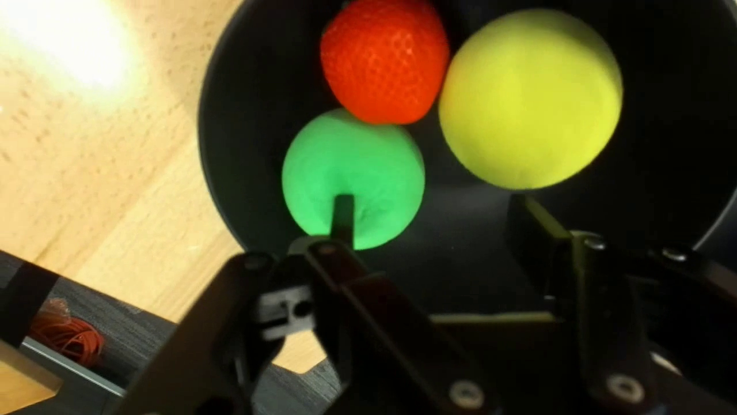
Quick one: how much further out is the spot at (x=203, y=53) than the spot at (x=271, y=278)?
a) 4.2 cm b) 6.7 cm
b)
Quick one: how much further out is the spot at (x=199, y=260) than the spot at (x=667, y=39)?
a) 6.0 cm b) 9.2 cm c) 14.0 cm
b)
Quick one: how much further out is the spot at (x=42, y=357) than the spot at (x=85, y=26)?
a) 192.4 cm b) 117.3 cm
b)
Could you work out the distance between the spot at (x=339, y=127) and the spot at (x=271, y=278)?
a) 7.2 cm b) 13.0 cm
a)
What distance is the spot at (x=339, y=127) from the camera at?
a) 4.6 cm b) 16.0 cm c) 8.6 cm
b)
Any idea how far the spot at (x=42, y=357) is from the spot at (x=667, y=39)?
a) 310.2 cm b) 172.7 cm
b)
